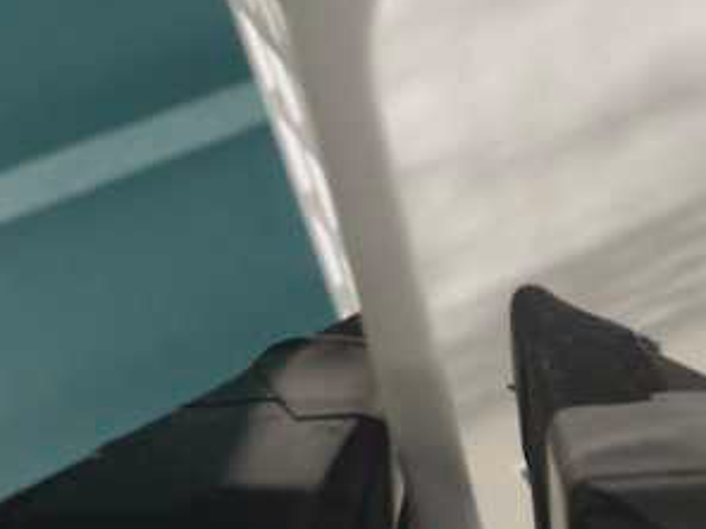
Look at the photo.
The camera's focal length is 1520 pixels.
sensor-to-spot at column 287, row 222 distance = 43.7 cm.
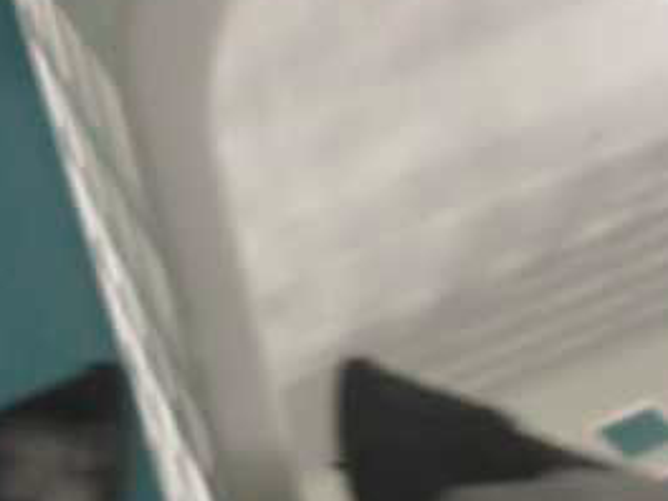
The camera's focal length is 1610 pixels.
sensor-to-spot at column 24, row 332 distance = 22.2 cm.
